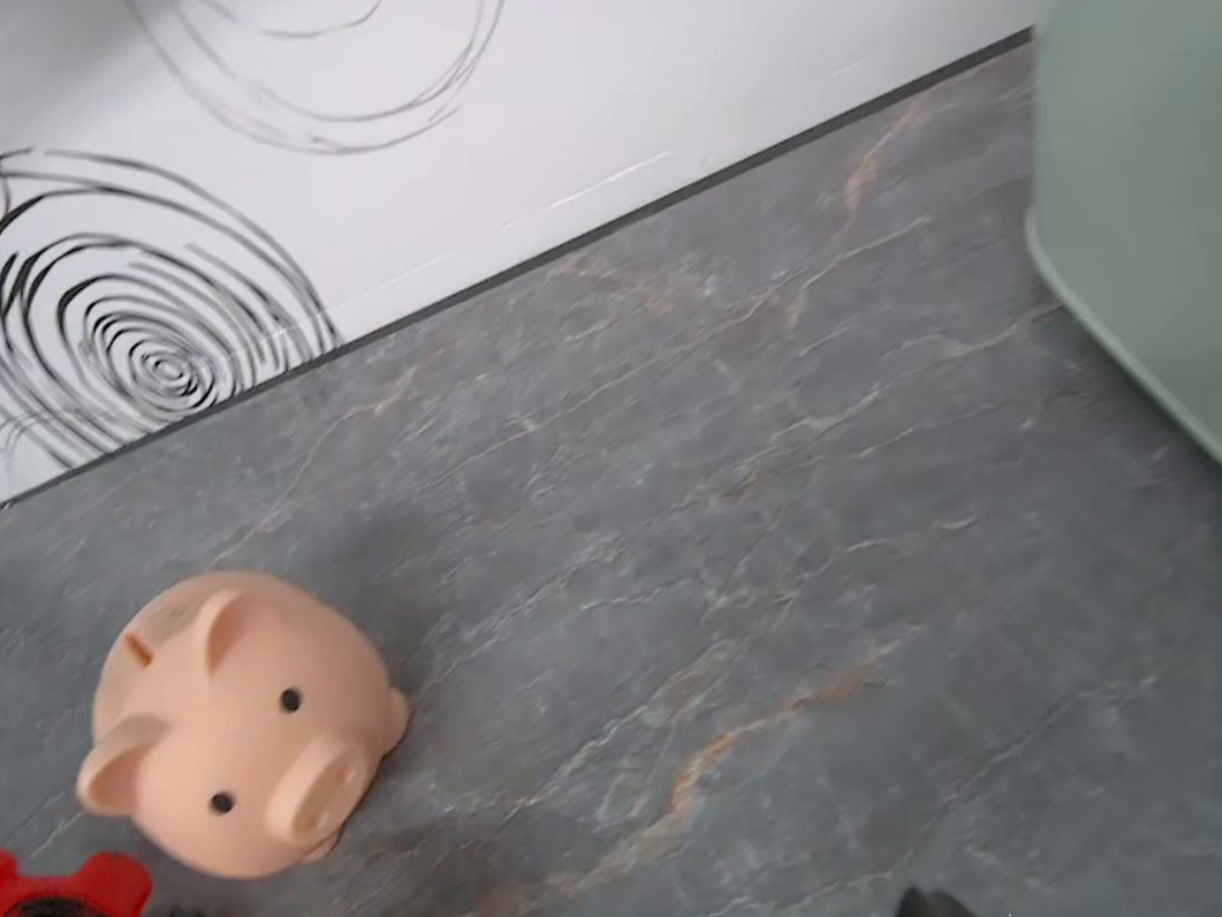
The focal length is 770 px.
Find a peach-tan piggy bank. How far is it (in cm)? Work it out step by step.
Pixel: (248, 712)
Edges: (109, 653), (362, 792)
Apparent size = sqrt((362 - 109)^2 + (792 - 653)^2) = 289 px
Real size: about 10.6 cm
Distance from the camera = focal length * real size / apparent size = 770 * 10.6 / 289 = 28.2 cm
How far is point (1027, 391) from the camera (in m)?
0.277
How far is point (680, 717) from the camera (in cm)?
27.9
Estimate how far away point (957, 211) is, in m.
0.332
